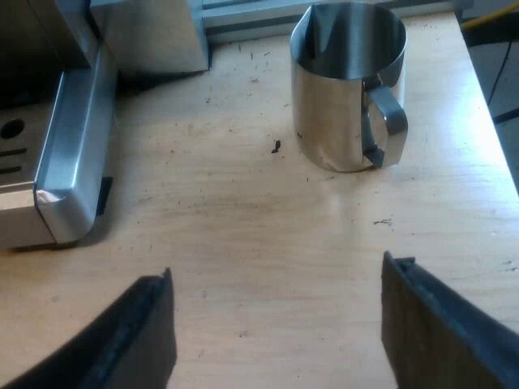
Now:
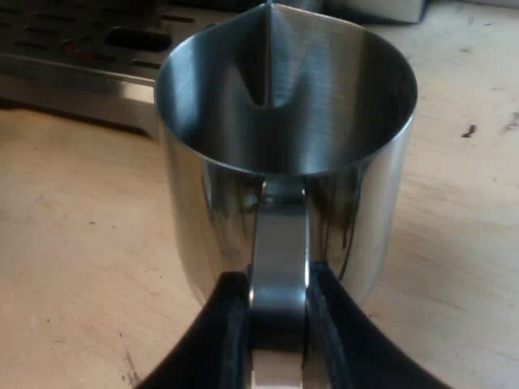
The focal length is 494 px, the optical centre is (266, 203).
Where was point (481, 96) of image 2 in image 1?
[278, 114]
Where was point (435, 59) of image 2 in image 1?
[232, 95]
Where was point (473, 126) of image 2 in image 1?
[280, 141]
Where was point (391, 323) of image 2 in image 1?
[262, 337]
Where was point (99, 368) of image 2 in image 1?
out of view
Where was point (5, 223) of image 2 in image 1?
out of view
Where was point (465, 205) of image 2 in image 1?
[293, 209]
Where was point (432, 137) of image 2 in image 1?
[249, 160]
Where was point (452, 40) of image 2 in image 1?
[241, 75]
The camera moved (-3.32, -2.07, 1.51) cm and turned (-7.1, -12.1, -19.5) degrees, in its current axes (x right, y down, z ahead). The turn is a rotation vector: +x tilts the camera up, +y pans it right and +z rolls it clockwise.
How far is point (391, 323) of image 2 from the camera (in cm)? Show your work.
In image 1: (262, 337)
Lens distortion: small
With the camera's turn undone = (262, 337) rotated by (7.1, 12.1, 19.5) degrees = (330, 284)
Disparity in x = 330 - 391 = -61 px
Pixels from centre = 330 - 266 = 64 px
Depth = (focal length * move right - pixels from centre * move ahead) / disparity = (494 * (-3.32) - 64 * 1.51) / (-61) = (-1640.08 - 96.64) / (-61) = -1736.72 / (-61) = 28.5 cm
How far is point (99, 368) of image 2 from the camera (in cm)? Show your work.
In image 1: out of view, so can't triangulate
Depth by eye ~ 30.9 cm
